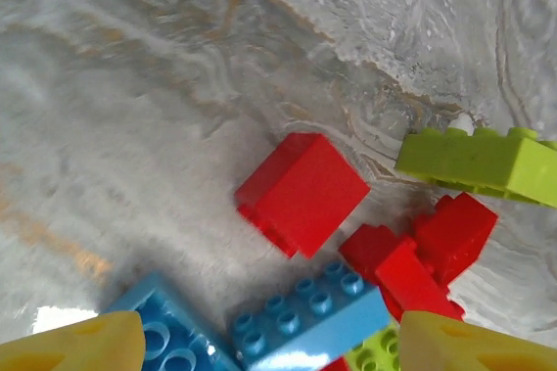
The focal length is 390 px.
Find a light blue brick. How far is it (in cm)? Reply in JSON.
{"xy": [311, 328], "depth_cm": 15.4}
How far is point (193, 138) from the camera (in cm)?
16.0
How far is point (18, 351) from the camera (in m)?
0.07
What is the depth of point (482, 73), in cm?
20.0
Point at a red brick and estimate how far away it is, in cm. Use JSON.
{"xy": [304, 190], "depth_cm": 14.4}
